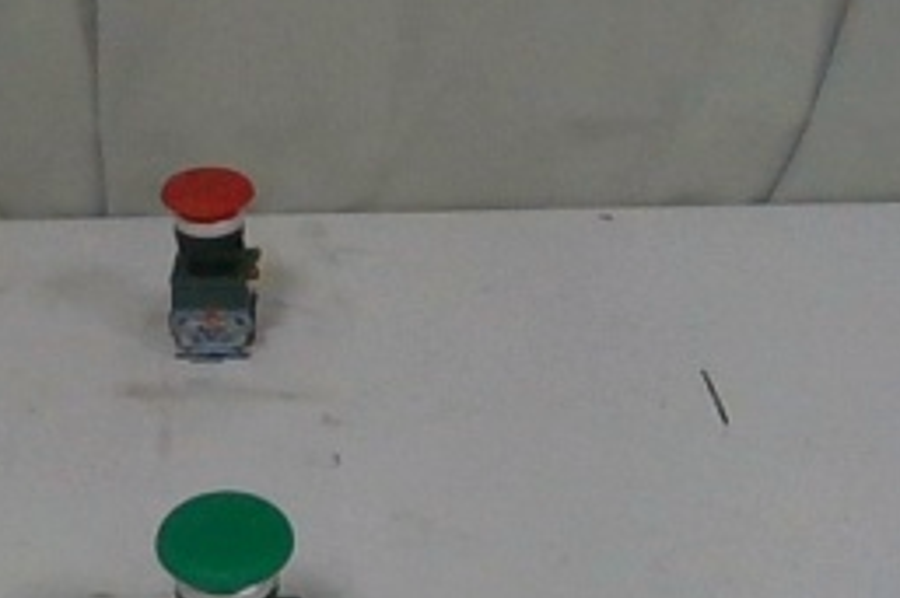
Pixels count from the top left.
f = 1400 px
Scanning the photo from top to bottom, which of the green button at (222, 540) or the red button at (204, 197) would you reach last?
the green button
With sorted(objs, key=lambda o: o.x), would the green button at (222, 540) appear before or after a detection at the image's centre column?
before
